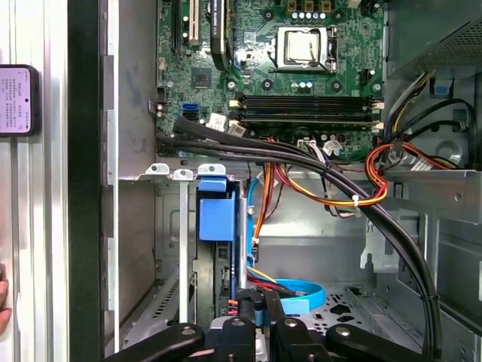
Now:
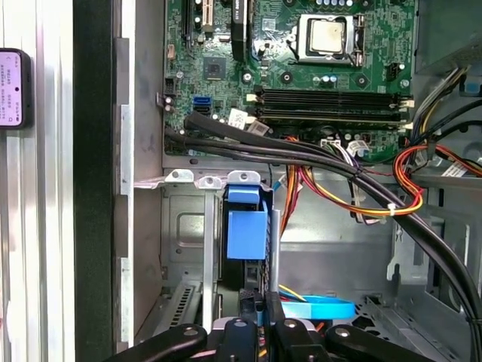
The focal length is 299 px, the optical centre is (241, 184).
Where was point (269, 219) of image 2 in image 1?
[237, 206]
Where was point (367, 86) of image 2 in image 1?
[341, 90]
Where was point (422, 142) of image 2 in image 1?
[393, 141]
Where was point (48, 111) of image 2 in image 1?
[54, 120]
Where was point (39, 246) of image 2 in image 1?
[45, 242]
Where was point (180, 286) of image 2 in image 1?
[172, 278]
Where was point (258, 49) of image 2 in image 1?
[240, 59]
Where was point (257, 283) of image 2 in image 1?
[227, 262]
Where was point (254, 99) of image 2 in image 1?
[237, 104]
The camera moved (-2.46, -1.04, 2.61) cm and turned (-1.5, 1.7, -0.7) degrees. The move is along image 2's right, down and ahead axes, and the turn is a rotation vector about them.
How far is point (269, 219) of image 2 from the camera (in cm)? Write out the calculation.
Match in image 1: (237, 206)
Lens distortion: small
Without the rotation = (237, 206) rotated by (1.5, -1.7, 0.7) degrees = (228, 198)
Shift in x = 228 - 269 = -41 px
Pixels from centre = 228 - 241 = -13 px
Depth = (focal length × move right - pixels from centre × move ahead) / shift = (299 × (-2.46) - (-13) × 2.61) / (-41) = (-735.54 - (-33.93)) / (-41) = -701.61 / (-41) = 17.1 cm
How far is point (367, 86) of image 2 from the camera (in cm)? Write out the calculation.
Match in image 1: (341, 90)
Lens distortion: small
Without the rotation = (341, 90) rotated by (1.5, -1.7, 0.7) degrees = (333, 83)
Shift in x = 333 - 367 = -34 px
Pixels from centre = 333 - 241 = 92 px
Depth = (focal length × move right - pixels from centre × move ahead) / shift = (299 × (-2.46) - 92 × 2.61) / (-34) = (-735.54 - 240.12) / (-34) = -975.66 / (-34) = 28.7 cm
